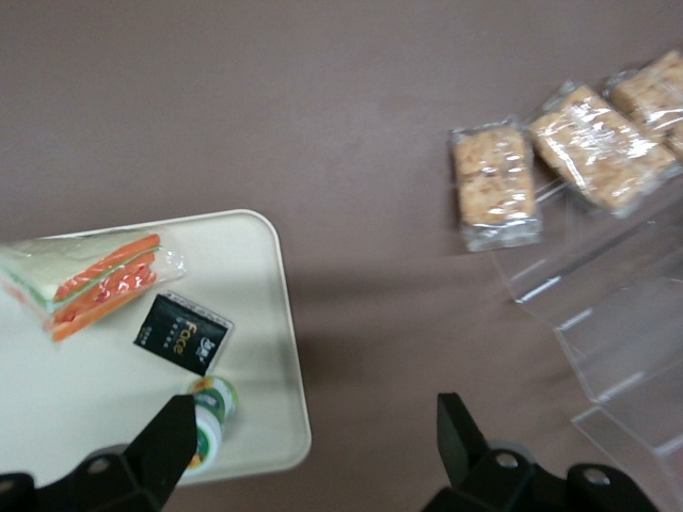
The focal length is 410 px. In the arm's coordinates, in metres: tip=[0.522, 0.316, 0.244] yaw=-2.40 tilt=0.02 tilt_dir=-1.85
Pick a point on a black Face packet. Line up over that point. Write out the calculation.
Black Face packet: pixel (181, 331)
Spot straight below the gripper: (333, 280)
Gap right in the image ≈ -0.139 m
Gap up in the image ≈ -0.038 m
Image right, in the arm's axes = (cos(yaw), sin(yaw)) = (cos(-2.40), sin(-2.40)) = (-0.737, -0.675)
Image up, in the arm's axes = (-sin(yaw), cos(yaw)) = (0.675, -0.737)
Move = gap right × image right + gap up × image up = -0.139 × (-0.737, -0.675) + (-0.038) × (0.675, -0.737) = (0.077, 0.122) m
Target = tip + move = (0.522, 0.316) + (0.077, 0.122) = (0.599, 0.438) m
Distance to move = √(0.077² + 0.122²) = 0.144 m
Already lined up (within 0.02 m)? 0.144 ≥ 0.02, so no
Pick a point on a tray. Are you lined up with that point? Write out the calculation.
Tray: pixel (86, 392)
Spot straight below the gripper: (333, 280)
Gap right in the image ≈ -0.250 m
Gap up in the image ≈ -0.106 m
Image right, in the arm's axes = (cos(yaw), sin(yaw)) = (cos(-2.40), sin(-2.40)) = (-0.737, -0.675)
Image up, in the arm's axes = (-sin(yaw), cos(yaw)) = (0.675, -0.737)
Move = gap right × image right + gap up × image up = -0.250 × (-0.737, -0.675) + (-0.106) × (0.675, -0.737) = (0.113, 0.247) m
Target = tip + move = (0.522, 0.316) + (0.113, 0.247) = (0.635, 0.563) m
Distance to move = √(0.113² + 0.247²) = 0.272 m
Lined up (within 0.02 m)? 0.272 ≥ 0.02, so no
